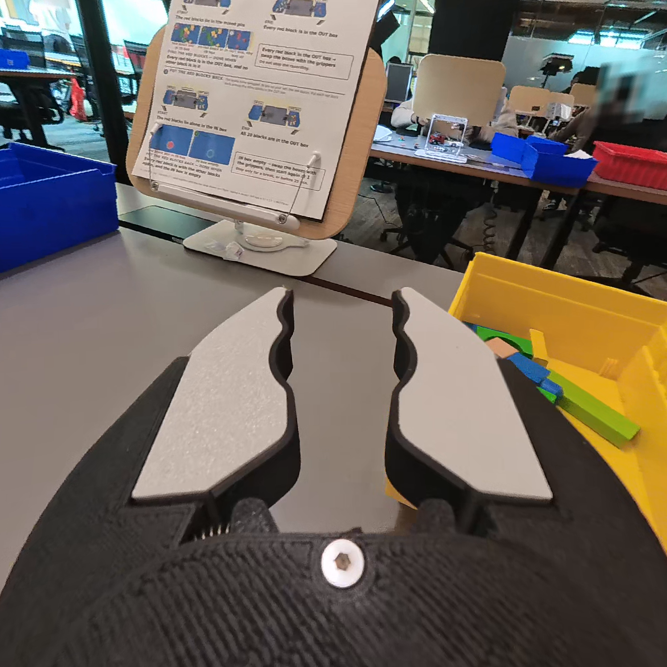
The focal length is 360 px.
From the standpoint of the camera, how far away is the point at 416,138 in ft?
6.362

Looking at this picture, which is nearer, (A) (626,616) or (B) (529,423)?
(A) (626,616)

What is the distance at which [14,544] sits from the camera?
23.1cm

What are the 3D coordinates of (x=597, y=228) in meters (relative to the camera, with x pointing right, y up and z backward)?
(1.388, 0.560, -1.815)

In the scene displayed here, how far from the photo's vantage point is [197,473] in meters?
0.068

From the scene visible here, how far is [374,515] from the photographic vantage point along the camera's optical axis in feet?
0.871

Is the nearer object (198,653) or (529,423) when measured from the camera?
(198,653)

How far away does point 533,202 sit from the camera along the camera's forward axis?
1532mm

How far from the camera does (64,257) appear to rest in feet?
1.677

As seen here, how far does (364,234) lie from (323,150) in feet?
7.825

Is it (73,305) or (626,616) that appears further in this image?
(73,305)

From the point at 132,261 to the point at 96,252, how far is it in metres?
0.061

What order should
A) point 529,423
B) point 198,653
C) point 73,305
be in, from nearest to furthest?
point 198,653 → point 529,423 → point 73,305

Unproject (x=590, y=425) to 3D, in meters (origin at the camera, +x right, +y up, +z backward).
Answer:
(0.248, -0.087, -0.346)

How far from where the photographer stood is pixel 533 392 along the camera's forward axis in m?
0.082

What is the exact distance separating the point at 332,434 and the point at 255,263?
1.069 feet

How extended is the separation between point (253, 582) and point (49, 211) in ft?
1.969

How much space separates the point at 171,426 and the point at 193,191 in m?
0.476

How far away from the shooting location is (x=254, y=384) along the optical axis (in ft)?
0.283

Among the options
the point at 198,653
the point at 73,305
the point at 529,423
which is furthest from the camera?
the point at 73,305

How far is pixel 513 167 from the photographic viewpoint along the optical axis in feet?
4.967

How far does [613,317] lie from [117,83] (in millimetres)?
1056

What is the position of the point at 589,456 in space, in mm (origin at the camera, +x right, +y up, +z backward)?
(49, -23, -69)
